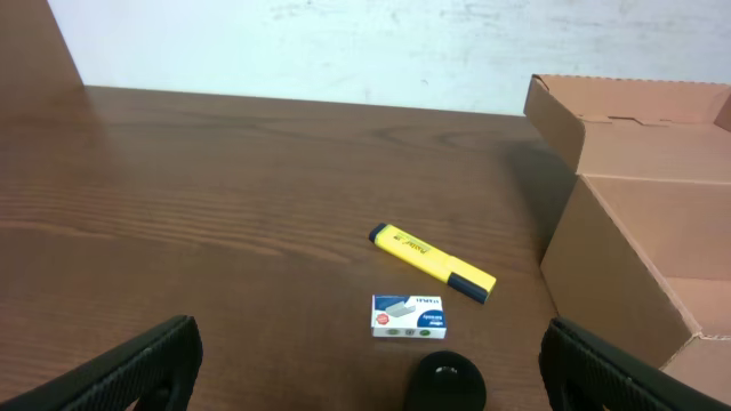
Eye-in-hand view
fingertips to the yellow highlighter at pixel <452, 272> (meters): 0.223
